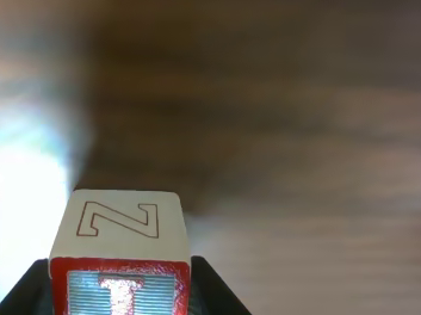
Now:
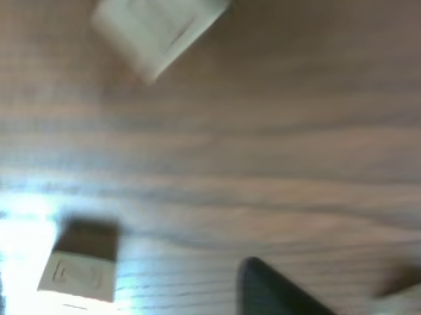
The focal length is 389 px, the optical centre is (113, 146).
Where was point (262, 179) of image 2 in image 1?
[378, 88]
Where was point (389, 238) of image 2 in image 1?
out of view
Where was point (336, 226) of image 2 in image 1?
out of view
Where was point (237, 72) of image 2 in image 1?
out of view
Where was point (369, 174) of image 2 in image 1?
out of view
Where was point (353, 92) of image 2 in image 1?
out of view
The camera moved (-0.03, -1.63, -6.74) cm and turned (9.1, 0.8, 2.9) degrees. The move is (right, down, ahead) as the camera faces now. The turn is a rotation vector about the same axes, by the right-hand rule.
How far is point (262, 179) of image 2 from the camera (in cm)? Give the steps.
Same point in image 1: (378, 88)
Lens distortion: small
Corrected for the turn = (378, 88) rotated by (-9.1, -0.8, -2.9) degrees = (365, 138)
Parallax in x = 365 − 262 = 103 px
Pixels from centre = 365 − 113 = 252 px
Depth = (focal length × move right − pixels from centre × move ahead) / parallax = (389 × (-0.03) − 252 × (-6.74)) / 103 = (-11.67 − (-1698.48)) / 103 = 1686.81 / 103 = 16.4 cm
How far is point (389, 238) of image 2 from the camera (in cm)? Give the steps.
Same point in image 1: out of view, so can't triangulate
Estimated depth ≈ 16.7 cm
